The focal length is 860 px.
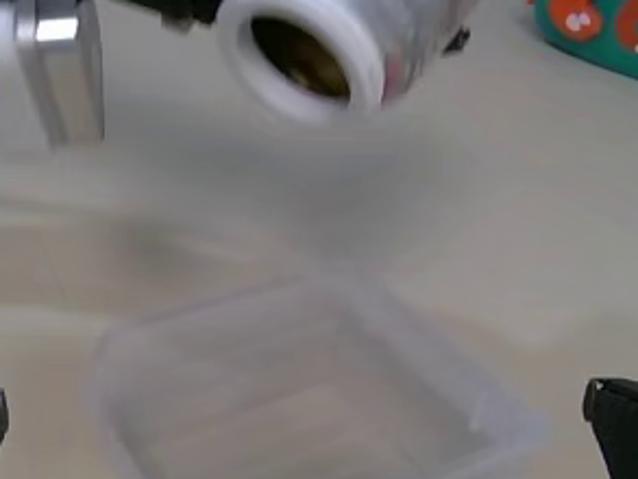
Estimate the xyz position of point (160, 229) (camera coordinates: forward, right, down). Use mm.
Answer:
(393, -73, -5)

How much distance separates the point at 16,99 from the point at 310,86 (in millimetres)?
79

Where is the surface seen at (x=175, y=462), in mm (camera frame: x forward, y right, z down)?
(266, -45, 71)

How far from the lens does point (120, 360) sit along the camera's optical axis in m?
0.30

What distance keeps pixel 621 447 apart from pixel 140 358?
23.3cm

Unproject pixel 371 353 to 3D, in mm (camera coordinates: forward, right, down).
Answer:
(325, 20, 43)

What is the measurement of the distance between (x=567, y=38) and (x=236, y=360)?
0.45 m

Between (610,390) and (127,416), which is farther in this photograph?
(127,416)

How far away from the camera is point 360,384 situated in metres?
0.31

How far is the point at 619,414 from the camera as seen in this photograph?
0.10 meters

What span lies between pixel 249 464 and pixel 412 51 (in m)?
0.14

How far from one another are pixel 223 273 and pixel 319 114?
5.38 inches

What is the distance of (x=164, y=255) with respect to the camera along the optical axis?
37.4cm

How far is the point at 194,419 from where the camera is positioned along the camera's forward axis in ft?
0.94

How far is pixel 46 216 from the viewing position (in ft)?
1.29

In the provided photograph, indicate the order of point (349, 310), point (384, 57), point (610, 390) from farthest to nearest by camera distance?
1. point (349, 310)
2. point (384, 57)
3. point (610, 390)

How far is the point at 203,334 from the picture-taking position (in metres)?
0.32

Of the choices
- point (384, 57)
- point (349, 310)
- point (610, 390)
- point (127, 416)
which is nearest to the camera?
point (610, 390)

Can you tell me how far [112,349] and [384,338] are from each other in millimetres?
103

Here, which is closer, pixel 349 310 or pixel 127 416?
pixel 127 416

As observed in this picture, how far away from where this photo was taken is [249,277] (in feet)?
1.19

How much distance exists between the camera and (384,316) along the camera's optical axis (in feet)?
1.13

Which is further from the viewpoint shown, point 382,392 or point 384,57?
point 382,392
